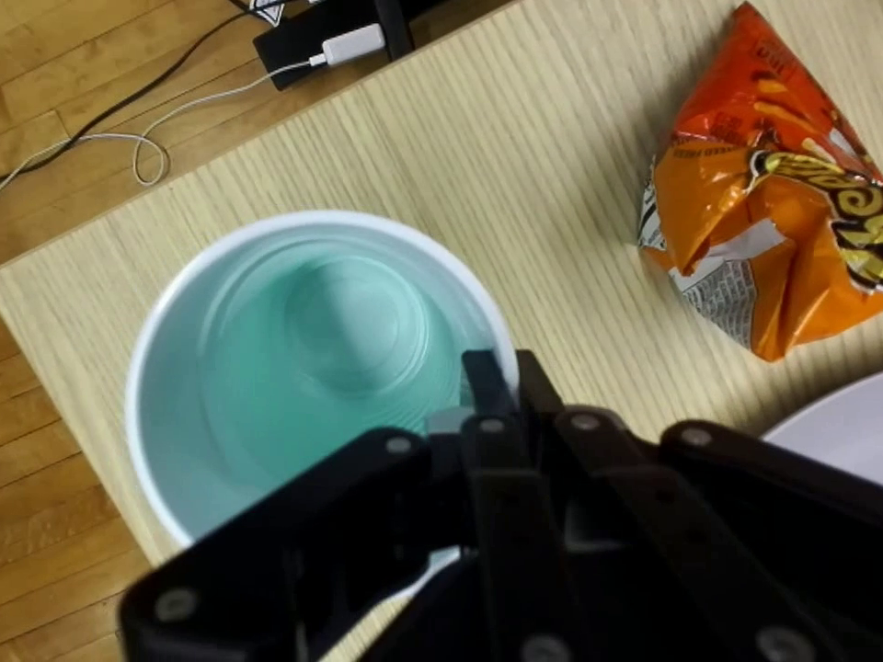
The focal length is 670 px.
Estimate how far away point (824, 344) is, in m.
0.274
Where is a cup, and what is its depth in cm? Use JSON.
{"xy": [224, 368], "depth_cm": 19.3}
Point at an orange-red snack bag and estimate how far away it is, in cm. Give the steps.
Position in the image: (787, 211)
Opposite edges: (681, 107), (860, 324)
Span in the image = √((860 − 681)² + (324 − 107)²) = 281 px
Physical span ≈ 9.0 cm
Depth = focal length × physical span ÷ span in the image = 670 × 9.0 ÷ 281 = 21.5 cm
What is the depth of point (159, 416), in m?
0.166
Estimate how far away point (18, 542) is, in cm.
103.4
